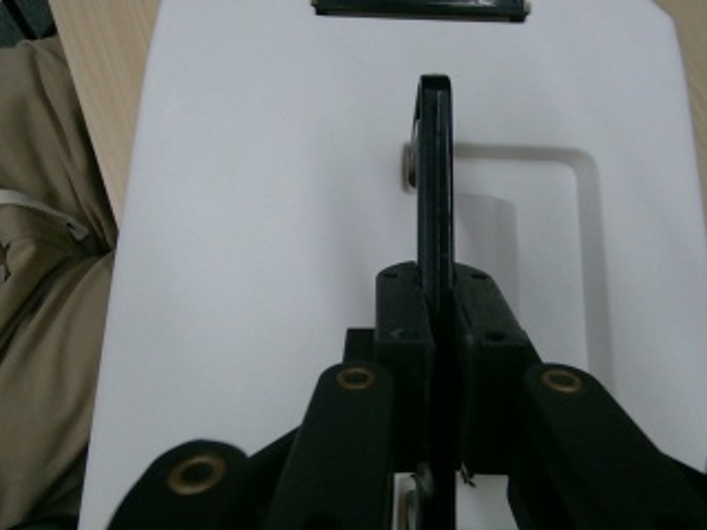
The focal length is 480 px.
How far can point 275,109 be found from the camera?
0.145m

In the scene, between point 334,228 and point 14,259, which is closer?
point 334,228

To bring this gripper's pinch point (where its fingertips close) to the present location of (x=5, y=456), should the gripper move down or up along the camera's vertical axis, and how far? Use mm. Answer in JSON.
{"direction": "down", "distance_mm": 128}

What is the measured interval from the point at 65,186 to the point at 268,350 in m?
0.396

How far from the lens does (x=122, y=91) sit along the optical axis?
0.341 m

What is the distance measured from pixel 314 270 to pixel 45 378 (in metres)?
0.334

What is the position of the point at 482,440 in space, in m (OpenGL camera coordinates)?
(0.020, -0.027, -0.072)

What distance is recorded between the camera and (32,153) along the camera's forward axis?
1.382 feet

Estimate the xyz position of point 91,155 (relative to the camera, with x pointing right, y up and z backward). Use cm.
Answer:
(-23.0, 9.6, -43.5)

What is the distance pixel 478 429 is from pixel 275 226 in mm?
84

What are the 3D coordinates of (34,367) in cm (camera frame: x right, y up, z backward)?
(-23.9, -7.7, -37.3)

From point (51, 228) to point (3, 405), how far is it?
14.4 cm

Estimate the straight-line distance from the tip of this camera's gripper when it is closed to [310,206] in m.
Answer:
0.044

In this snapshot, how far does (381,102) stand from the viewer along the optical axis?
143mm

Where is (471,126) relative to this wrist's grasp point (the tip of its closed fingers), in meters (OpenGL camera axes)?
(0.021, 0.049, -0.033)

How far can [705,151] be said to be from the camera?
33.8 cm

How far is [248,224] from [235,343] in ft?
0.108

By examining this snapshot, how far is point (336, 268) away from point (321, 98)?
5.3 cm

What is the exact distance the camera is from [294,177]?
0.139 m

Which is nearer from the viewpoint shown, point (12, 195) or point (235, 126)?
point (235, 126)

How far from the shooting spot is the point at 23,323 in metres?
0.391

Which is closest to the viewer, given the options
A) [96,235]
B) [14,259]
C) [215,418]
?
[215,418]

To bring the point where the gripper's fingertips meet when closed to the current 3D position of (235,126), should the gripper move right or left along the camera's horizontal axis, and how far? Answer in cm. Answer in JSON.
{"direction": "left", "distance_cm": 5.0}

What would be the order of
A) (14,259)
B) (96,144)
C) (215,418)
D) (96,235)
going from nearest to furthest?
(215,418), (96,144), (14,259), (96,235)

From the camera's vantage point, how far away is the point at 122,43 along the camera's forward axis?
13.87 inches

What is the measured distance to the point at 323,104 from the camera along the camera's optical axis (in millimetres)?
144
